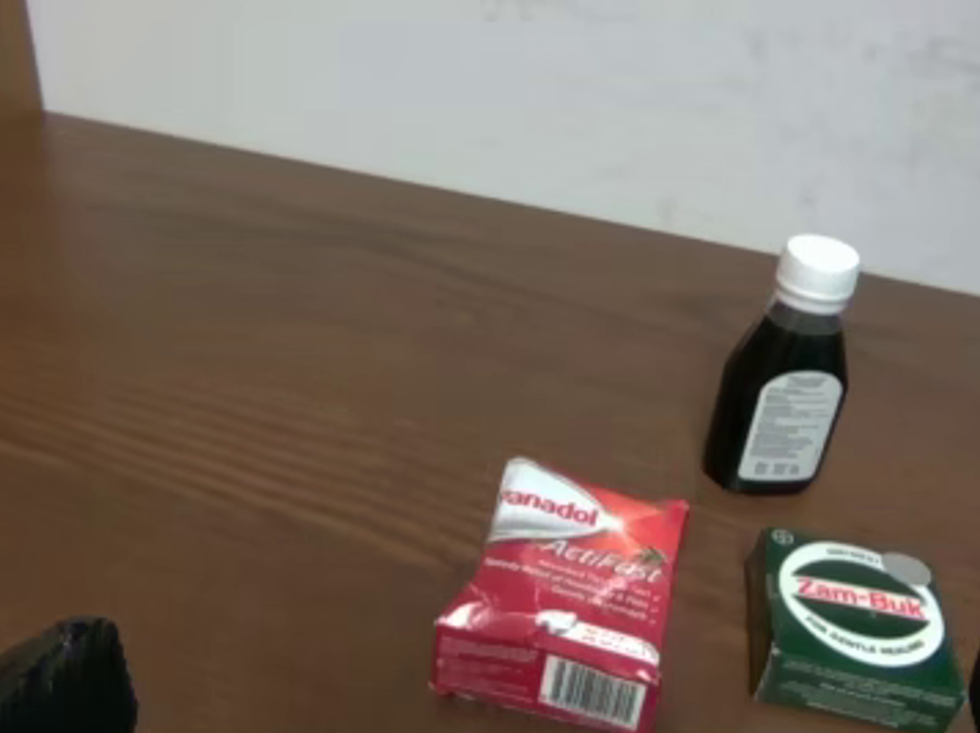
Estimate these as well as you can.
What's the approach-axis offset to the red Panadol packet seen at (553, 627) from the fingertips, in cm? roughly 13.1 cm
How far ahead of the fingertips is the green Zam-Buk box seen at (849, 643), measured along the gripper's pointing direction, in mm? roughly 144 mm
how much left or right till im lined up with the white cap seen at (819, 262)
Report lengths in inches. right: 4.2 in
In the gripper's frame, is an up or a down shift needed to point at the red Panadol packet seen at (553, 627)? down
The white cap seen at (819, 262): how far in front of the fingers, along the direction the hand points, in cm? roughly 24.4 cm
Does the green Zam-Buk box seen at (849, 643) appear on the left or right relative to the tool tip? right
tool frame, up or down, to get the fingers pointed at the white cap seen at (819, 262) down
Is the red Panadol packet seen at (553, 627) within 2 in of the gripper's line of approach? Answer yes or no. no
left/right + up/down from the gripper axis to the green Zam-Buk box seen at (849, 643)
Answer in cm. right: 10.3 cm, down: 14.1 cm
